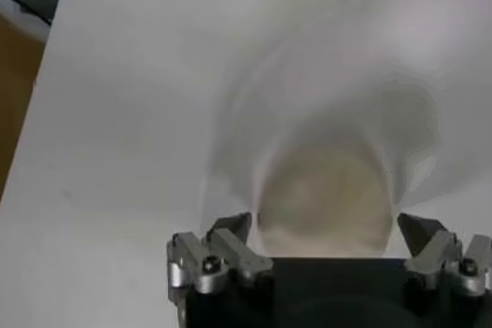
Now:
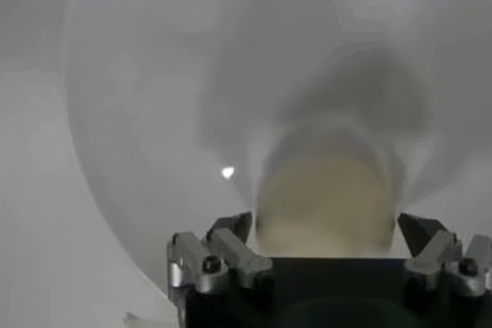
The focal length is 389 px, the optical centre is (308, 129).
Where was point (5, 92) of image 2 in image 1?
[131, 211]
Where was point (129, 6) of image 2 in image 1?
[259, 149]
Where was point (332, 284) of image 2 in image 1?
on the gripper
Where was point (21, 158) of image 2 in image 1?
[136, 274]
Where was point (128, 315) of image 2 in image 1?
out of view
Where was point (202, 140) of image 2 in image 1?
hidden
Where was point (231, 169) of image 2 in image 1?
hidden
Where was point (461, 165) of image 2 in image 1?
out of view
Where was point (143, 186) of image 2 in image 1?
hidden
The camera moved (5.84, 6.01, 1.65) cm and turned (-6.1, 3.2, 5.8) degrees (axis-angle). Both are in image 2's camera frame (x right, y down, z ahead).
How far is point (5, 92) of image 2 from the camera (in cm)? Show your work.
In image 1: (131, 211)
Lens distortion: small
Corrected for the turn = (131, 211) rotated by (6.1, -3.2, -5.8) degrees = (115, 189)
Parallax in x = 115 − 5 = 110 px
Pixels from centre = 115 − 308 = -193 px
Depth = (focal length × move right − pixels from centre × move ahead) / parallax = (389 × 5.84 − (-193) × 1.65) / 110 = (2271.76 − (-318.45)) / 110 = 2590.21 / 110 = 23.5 cm
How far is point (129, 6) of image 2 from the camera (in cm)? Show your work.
In image 1: (259, 149)
Lens distortion: small
Corrected for the turn = (259, 149) rotated by (6.1, -3.2, -5.8) degrees = (237, 114)
Parallax in x = 237 − 129 = 108 px
Pixels from centre = 237 − 308 = -71 px
Depth = (focal length × move right − pixels from centre × move ahead) / parallax = (389 × 5.84 − (-71) × 1.65) / 108 = (2271.76 − (-117.15)) / 108 = 2388.91 / 108 = 22.1 cm
